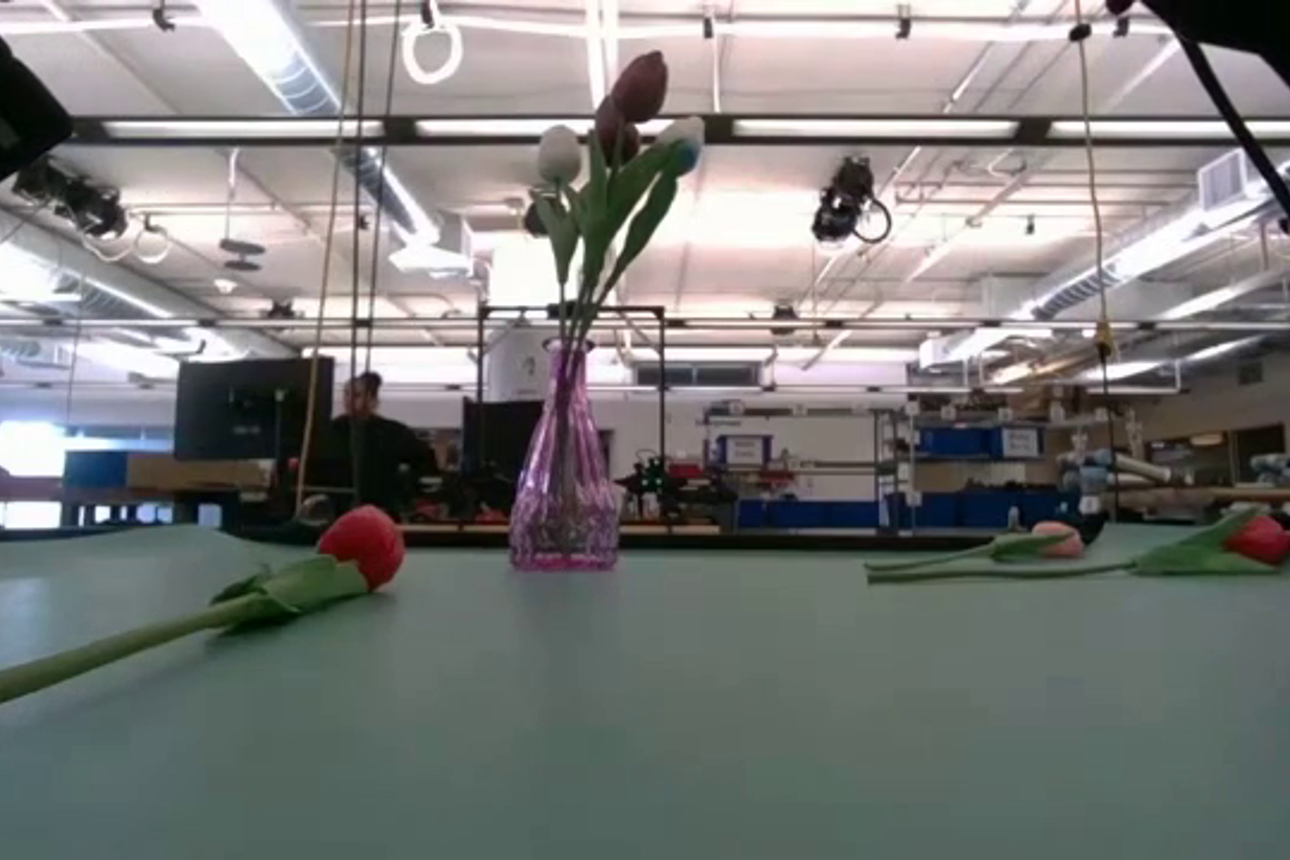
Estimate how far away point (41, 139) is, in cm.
40.1
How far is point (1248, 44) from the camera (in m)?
0.35
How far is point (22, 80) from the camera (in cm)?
38.9
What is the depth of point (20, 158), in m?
0.40
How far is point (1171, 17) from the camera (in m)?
0.36
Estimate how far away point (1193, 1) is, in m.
0.35
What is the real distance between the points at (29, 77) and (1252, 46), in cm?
57.9
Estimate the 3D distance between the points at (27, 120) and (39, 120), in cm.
0.5
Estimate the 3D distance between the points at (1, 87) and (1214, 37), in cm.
58.5
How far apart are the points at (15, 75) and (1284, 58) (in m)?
0.60
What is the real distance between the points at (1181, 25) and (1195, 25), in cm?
0.6
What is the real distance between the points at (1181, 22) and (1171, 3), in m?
0.01
